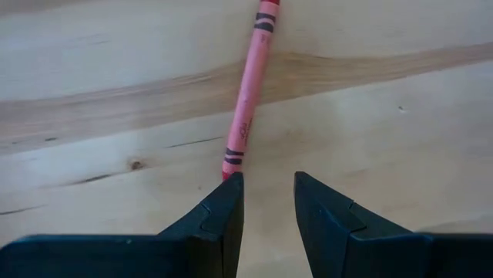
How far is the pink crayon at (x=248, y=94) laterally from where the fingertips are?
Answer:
It comes to 1 centimetre to the left.
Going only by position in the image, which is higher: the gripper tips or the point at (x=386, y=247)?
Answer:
The gripper tips are higher in the image.
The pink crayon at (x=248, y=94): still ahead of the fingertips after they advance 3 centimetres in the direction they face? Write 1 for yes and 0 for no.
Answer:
0
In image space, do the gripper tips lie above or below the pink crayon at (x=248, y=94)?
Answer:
In the photo, the gripper tips are below the pink crayon at (x=248, y=94).
